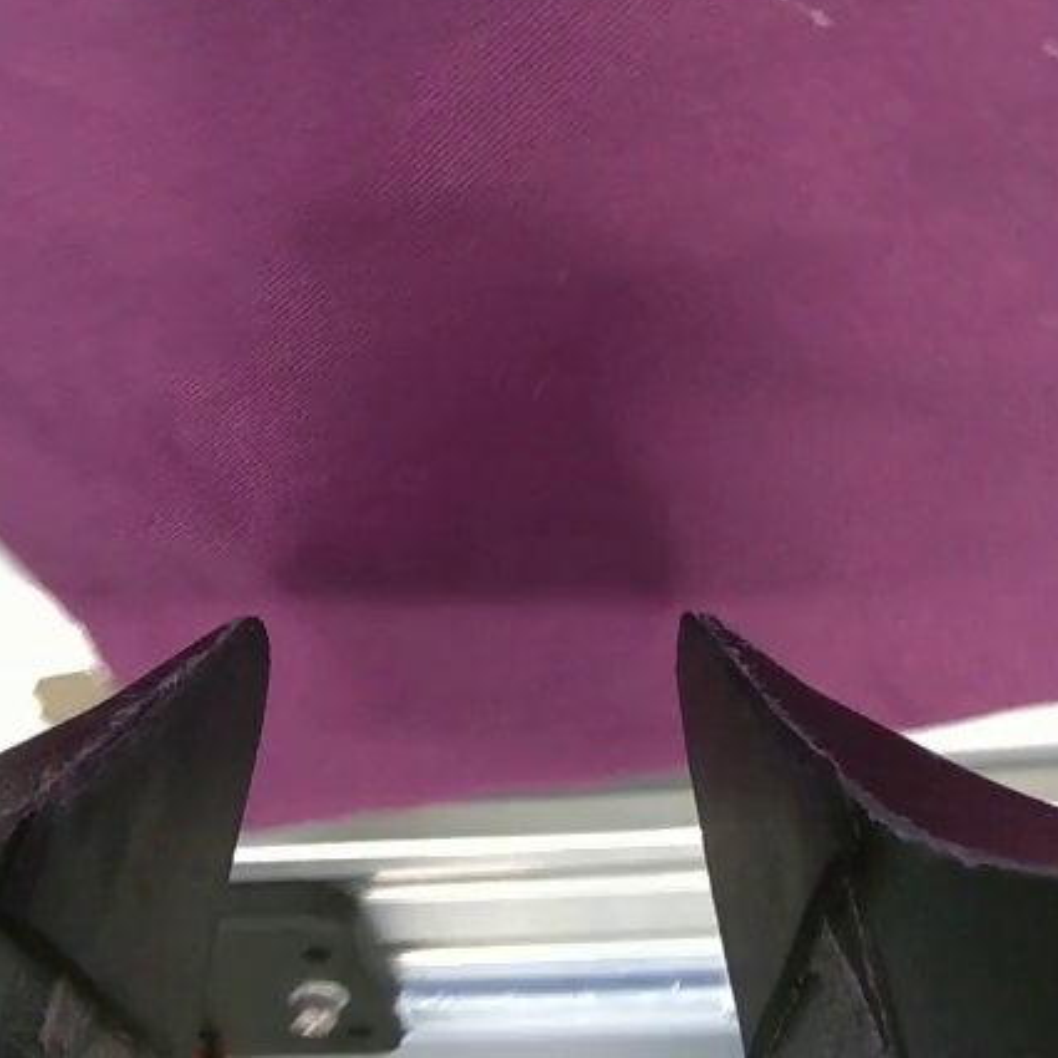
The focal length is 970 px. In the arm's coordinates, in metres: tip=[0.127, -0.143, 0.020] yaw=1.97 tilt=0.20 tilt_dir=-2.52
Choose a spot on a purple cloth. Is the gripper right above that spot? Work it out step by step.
Purple cloth: at (456, 272)
Spot straight below the gripper: (477, 583)
Offset right in the picture ≈ -0.001 m
Offset up in the picture ≈ 0.055 m
Picture right, in the arm's axes = (cos(yaw), sin(yaw)) = (cos(1.97), sin(1.97)) = (-0.389, 0.921)
Picture up, in the arm's axes = (-sin(yaw), cos(yaw)) = (-0.921, -0.389)
Move = offset right * picture right + offset up * picture up = -0.001 * (-0.389, 0.921) + 0.055 * (-0.921, -0.389) = (-0.050, -0.022) m
Target = tip + move = (0.127, -0.143) + (-0.050, -0.022) = (0.077, -0.165) m
Distance to move = sqrt((-0.050)^2 + (-0.022)^2) = 0.055 m
Lined up (within 0.02 m)? 0.055 >= 0.02, so no
